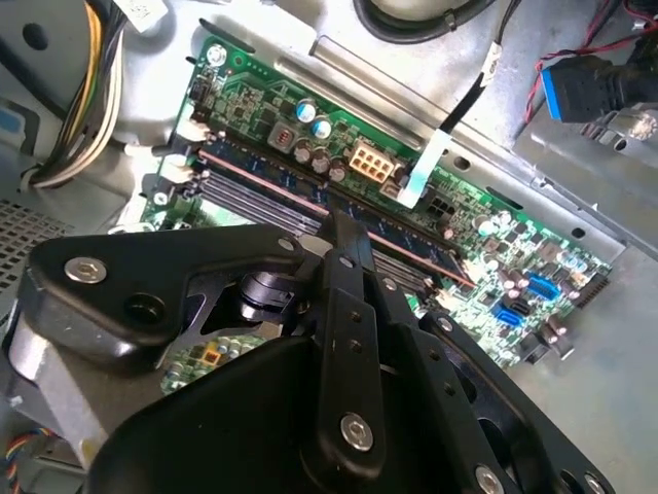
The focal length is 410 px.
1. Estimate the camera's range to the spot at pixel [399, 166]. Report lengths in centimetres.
18.7
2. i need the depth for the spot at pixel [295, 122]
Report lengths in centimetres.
18.1
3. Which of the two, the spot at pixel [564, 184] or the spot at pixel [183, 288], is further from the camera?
spot at pixel [564, 184]
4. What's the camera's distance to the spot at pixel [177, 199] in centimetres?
19.9
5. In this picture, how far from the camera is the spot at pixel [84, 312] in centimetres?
6.3
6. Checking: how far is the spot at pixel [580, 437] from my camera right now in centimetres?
21.2
